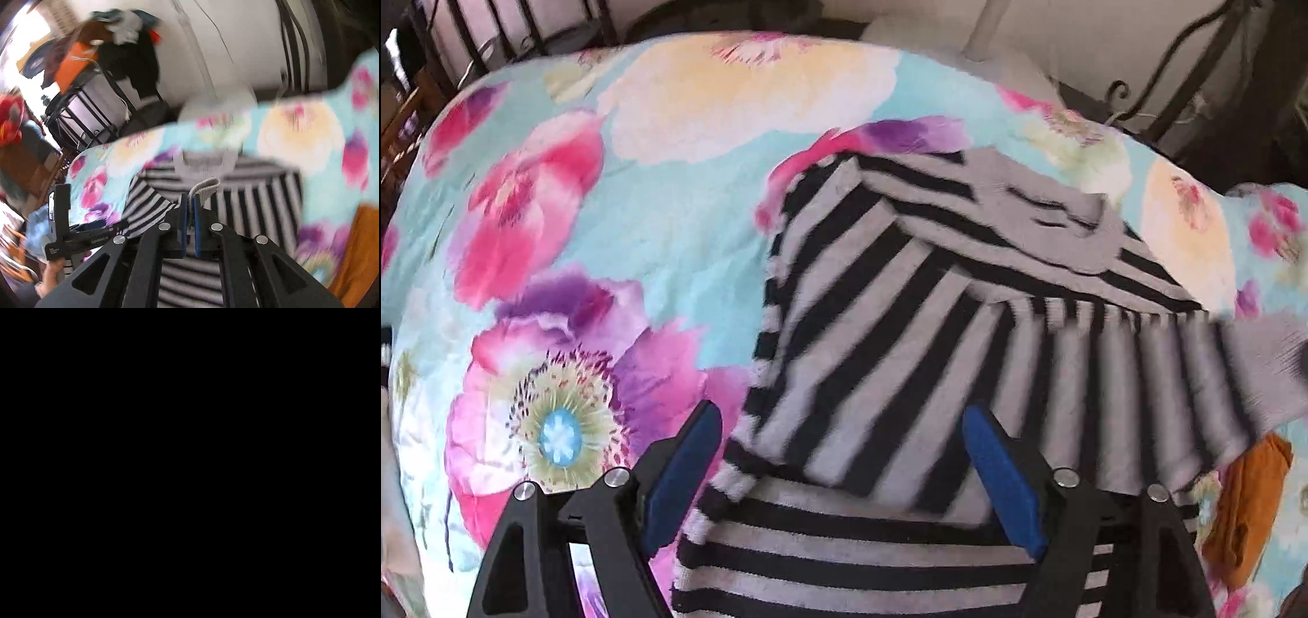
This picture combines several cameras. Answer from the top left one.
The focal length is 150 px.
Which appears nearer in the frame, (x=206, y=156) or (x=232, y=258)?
(x=232, y=258)

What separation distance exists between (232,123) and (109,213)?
1.324 ft

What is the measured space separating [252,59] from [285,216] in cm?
67.0

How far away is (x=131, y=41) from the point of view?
0.369 meters

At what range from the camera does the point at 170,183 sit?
1.077ft

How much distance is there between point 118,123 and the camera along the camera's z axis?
1005 mm

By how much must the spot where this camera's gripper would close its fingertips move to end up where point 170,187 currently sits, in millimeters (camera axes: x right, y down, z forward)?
(-45, 25, 191)

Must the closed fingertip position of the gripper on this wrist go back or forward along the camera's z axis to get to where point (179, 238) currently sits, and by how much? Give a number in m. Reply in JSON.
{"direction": "back", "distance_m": 0.056}

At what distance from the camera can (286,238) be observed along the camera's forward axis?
0.166m

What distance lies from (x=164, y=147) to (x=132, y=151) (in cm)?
12.3

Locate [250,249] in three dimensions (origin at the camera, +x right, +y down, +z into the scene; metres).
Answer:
(0.032, 0.048, 0.064)

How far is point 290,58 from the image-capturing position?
377 mm

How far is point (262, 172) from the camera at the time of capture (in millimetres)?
255

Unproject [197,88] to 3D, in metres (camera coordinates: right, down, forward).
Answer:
(0.041, -0.386, 0.722)

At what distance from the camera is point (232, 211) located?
240 mm

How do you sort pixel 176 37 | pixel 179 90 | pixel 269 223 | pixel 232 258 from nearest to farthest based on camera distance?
pixel 232 258 < pixel 269 223 < pixel 176 37 < pixel 179 90

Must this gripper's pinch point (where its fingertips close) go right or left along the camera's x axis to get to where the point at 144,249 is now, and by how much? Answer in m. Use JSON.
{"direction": "left", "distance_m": 0.023}

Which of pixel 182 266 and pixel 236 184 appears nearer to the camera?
pixel 182 266

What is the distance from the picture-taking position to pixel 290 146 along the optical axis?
253 mm

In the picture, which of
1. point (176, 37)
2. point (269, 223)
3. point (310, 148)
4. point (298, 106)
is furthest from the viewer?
point (176, 37)

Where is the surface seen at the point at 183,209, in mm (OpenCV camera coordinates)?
(-4, 34, 97)

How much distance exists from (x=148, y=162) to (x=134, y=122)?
49.9cm

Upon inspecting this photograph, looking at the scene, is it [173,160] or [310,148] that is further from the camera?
[173,160]

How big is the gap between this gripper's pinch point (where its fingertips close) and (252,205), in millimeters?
154

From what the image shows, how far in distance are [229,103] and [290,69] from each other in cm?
32.6

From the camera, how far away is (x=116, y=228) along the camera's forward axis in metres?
0.186

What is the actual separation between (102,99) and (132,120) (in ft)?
1.155
